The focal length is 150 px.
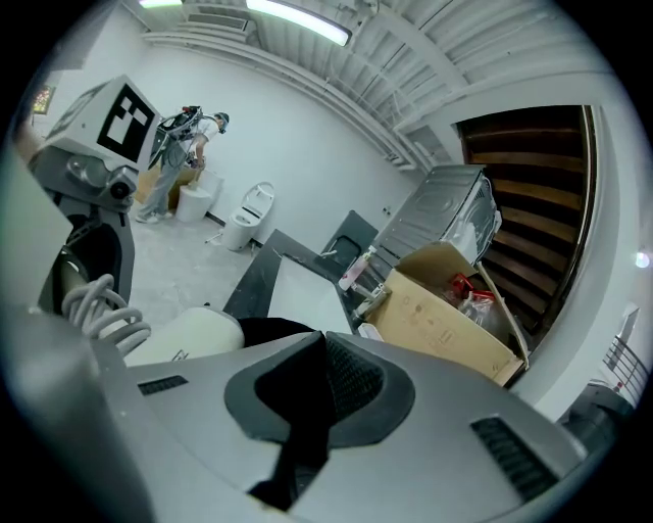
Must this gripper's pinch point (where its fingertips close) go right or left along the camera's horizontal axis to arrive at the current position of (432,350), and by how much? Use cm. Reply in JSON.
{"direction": "right", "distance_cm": 28.5}

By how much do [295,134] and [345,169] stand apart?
0.93 meters

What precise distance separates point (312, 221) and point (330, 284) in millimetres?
1810

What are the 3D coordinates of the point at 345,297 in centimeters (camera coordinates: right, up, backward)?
(8.8, -18.2, -70.0)

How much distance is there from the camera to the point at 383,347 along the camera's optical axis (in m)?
0.08

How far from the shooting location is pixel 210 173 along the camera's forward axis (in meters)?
1.79

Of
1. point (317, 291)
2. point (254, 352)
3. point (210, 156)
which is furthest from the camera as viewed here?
point (210, 156)

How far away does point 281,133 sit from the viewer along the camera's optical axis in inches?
72.90

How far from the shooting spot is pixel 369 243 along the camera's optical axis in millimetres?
2651

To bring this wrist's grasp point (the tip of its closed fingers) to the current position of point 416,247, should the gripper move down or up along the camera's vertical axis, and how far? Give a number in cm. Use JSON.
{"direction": "up", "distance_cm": 12.0}

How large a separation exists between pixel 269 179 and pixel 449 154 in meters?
2.44

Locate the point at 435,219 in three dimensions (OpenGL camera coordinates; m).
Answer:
(0.684, 0.248, -0.837)

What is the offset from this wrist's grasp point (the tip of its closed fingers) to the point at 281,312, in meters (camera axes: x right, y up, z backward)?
(-0.105, -0.079, -0.253)

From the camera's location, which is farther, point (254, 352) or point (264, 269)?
point (264, 269)

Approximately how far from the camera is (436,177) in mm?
963

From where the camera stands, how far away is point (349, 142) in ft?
6.79

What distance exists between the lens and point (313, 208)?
7.680 ft

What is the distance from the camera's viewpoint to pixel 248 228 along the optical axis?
75.04 inches

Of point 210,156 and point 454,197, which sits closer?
point 454,197

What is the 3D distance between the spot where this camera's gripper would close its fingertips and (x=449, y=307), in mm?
406

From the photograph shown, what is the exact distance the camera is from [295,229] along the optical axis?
7.865 feet

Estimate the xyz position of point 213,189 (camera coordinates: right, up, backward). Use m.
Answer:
(-1.684, 1.033, -1.888)

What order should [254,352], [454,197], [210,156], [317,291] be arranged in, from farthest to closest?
1. [210,156]
2. [454,197]
3. [317,291]
4. [254,352]

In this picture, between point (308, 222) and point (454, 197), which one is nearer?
point (454, 197)

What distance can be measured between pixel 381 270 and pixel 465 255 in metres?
0.57

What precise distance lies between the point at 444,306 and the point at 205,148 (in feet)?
10.20

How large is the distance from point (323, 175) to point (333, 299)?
213.2 centimetres
